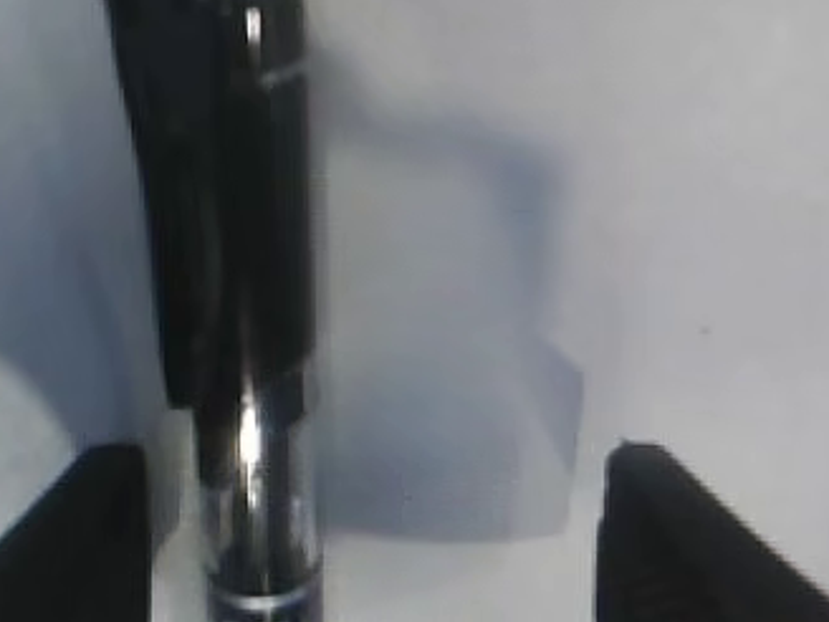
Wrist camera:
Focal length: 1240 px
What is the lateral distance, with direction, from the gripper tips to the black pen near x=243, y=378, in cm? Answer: left by 1.2 centimetres
